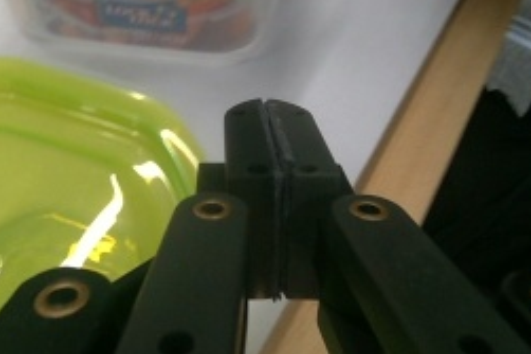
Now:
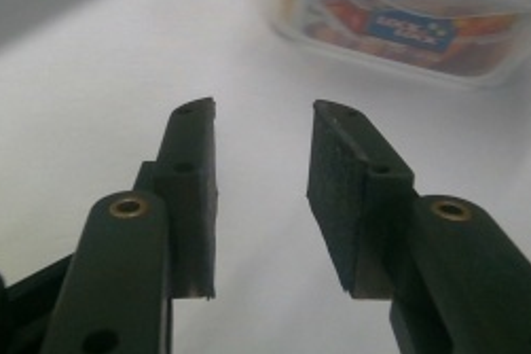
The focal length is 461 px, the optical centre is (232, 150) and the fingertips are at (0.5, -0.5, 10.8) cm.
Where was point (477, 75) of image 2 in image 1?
[232, 49]
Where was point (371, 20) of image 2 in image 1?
[100, 10]
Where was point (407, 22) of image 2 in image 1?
[135, 8]
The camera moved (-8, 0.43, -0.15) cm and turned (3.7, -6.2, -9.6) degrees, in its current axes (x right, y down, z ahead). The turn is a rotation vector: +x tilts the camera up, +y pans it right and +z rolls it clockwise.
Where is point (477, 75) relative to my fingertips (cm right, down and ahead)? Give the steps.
In image 1: (232, 49)
Lens distortion: small
Corrected for the turn = (232, 49) rotated by (-3.7, 6.2, 9.6) degrees = (296, 85)
Parallax in x = 296 - 477 = -181 px
Pixels from centre = 296 - 232 = 64 px
Depth = (focal length × move right - pixels from centre × move ahead) / parallax = (461 × (-8) - 64 × (-0.15)) / (-181) = (-3688 - (-9.6)) / (-181) = -3678.4 / (-181) = 20.3 cm
Right of the camera = (x - centre x) × depth / focal length = (477 - 232) × 20.3 / 461 = 10.8 cm
Down from the camera = (y - centre y) × depth / focal length = (75 - 150) × 20.3 / 461 = -3.3 cm
Offset = (right, down, depth) - fingertips = (10.8, -3.3, 20.3) - (0.5, -0.5, 10.8) = (10.3, -2.8, 9.5) cm
Between the fingers? no
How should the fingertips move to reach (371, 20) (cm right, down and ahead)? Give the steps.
In image 1: (100, 10)
Lens distortion: small
Corrected for the turn = (100, 10) rotated by (-3.7, 6.2, 9.6) degrees = (176, 29)
Parallax in x = 176 - 371 = -195 px
Pixels from centre = 176 - 232 = -56 px
Depth = (focal length × move right - pixels from centre × move ahead) / parallax = (461 × (-8) - (-56) × (-0.15)) / (-195) = (-3688 - 8.4) / (-195) = -3696.4 / (-195) = 19.0 cm
Right of the camera = (x - centre x) × depth / focal length = (371 - 232) × 19.0 / 461 = 5.7 cm
Down from the camera = (y - centre y) × depth / focal length = (20 - 150) × 19.0 / 461 = -5.4 cm
Offset = (right, down, depth) - fingertips = (5.7, -5.4, 19.0) - (0.5, -0.5, 10.8) = (5.2, -4.9, 8.2) cm
Between the fingers? no
